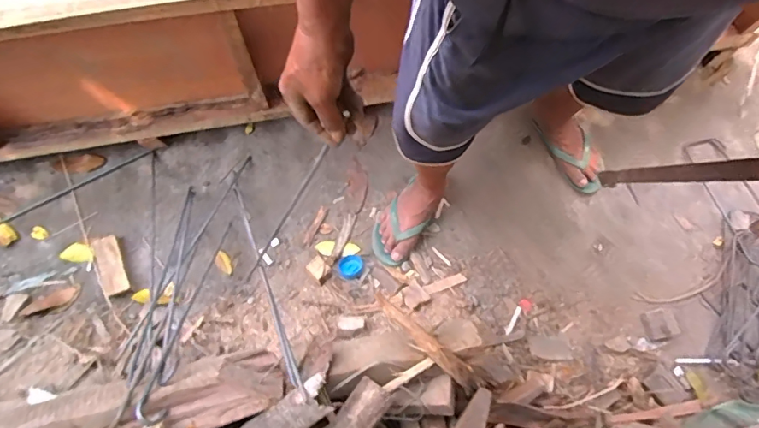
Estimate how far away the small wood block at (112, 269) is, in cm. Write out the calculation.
Opposite edges: (101, 237), (117, 295)
Physical span ≈ 13.8 cm
Apparent span = √((117 − 101)² + (295 − 237)²) = 60 px
Focal length ≈ 500 px
Depth = focal length × physical span / apparent span = 500 × 13.8 / 60 = 115.0 cm
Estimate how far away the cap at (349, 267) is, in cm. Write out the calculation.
Opposite edges: (337, 267), (364, 267)
Physical span ≈ 6.3 cm
Apparent span = 364 − 337 = 27 px
Depth = focal length × physical span / apparent span = 500 × 6.3 / 27 = 116.7 cm
